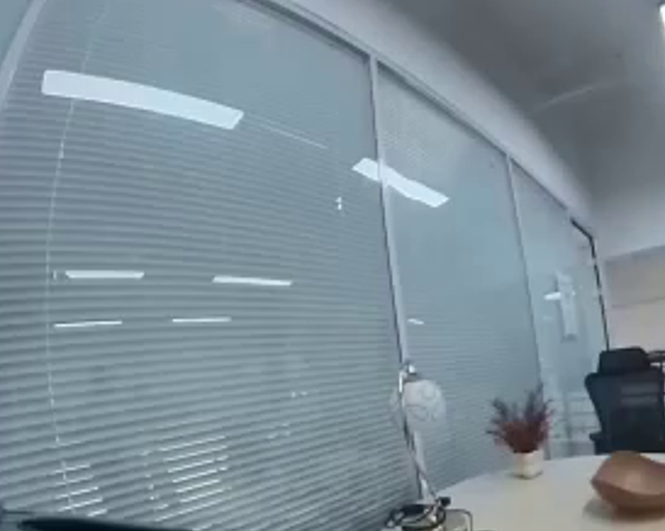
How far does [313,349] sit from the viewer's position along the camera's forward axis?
0.965 metres

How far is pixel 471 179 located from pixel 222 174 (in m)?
1.212

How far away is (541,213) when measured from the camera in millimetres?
2313

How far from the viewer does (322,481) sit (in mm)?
843

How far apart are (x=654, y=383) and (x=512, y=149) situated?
66.95 inches

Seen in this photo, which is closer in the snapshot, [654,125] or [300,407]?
[300,407]

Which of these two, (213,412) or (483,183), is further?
(483,183)

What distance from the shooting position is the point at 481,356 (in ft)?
4.579

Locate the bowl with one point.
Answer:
(644, 483)

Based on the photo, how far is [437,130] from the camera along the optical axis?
166.7 cm

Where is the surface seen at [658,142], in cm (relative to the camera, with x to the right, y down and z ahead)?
(292.1, -144.9, 273.4)

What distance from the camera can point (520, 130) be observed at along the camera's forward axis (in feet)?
7.769

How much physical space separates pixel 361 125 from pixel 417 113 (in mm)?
393

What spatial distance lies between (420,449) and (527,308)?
1.147 m

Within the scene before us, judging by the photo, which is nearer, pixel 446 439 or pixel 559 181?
pixel 446 439

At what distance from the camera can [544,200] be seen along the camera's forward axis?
94.97 inches

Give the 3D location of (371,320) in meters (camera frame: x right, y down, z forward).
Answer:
(0.113, 0.161, 1.112)

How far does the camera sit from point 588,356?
7.724 feet
